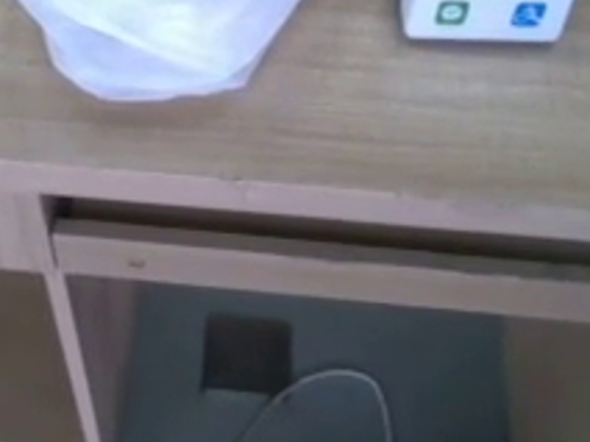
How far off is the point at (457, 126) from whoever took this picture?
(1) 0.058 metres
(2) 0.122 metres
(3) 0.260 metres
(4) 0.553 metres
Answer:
4
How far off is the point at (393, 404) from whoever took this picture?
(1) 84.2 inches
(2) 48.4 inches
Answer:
2
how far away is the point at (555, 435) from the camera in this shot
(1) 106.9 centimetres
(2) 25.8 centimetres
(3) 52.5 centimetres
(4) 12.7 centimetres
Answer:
1
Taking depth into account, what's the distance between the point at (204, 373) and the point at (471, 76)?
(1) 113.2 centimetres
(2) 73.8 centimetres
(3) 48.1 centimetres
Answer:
2
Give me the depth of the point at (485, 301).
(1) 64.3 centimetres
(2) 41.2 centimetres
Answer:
1
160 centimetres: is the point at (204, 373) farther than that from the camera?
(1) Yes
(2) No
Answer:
2
